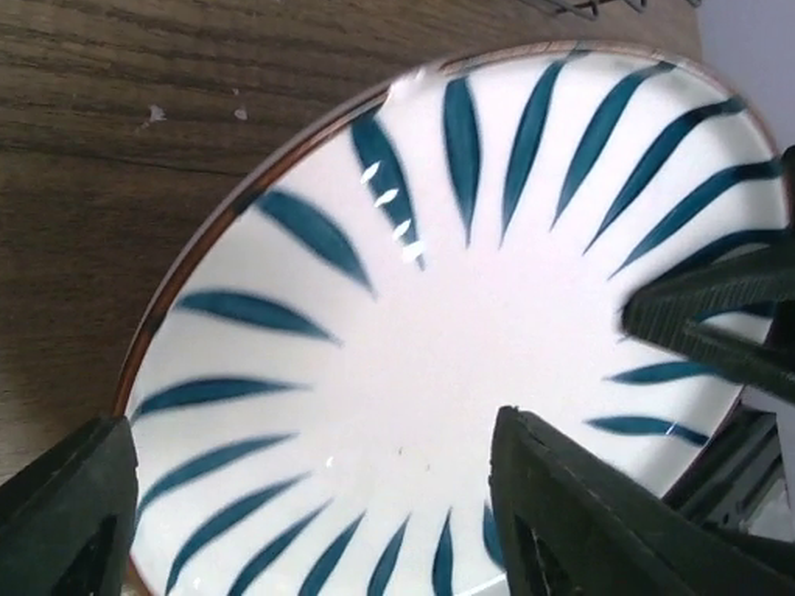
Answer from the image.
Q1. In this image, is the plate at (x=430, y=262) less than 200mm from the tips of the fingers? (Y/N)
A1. Y

